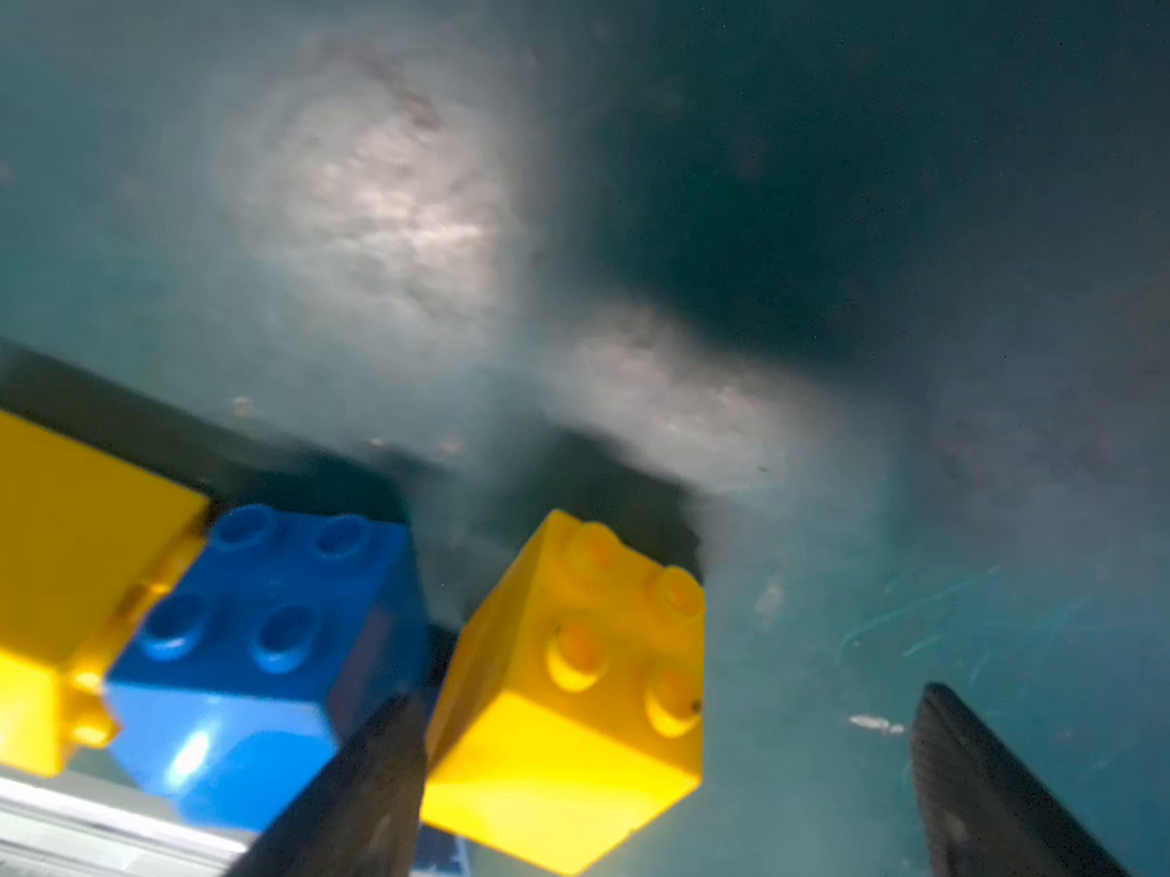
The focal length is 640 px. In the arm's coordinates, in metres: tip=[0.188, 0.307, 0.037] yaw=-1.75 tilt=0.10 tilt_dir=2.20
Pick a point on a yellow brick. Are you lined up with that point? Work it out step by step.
Yellow brick: at (577, 773)
Spot straight below the gripper: (645, 731)
Offset right in the picture ≈ -0.009 m
Offset up in the picture ≈ 0.000 m
Picture right, in the arm's axes = (cos(yaw), sin(yaw)) = (cos(-1.75), sin(-1.75)) = (-0.178, -0.984)
Picture up, in the arm's axes = (-sin(yaw), cos(yaw)) = (0.984, -0.178)
Move = offset right × picture right + offset up × picture up = -0.009 × (-0.178, -0.984) + 0.000 × (0.984, -0.178) = (0.002, 0.009) m
New position = tip + move = (0.188, 0.307) + (0.002, 0.009) = (0.190, 0.316) m
Distance to move = √(0.002² + 0.009²) = 0.009 m
Lined up (within 0.02 m)? 0.009 < 0.02, so yes
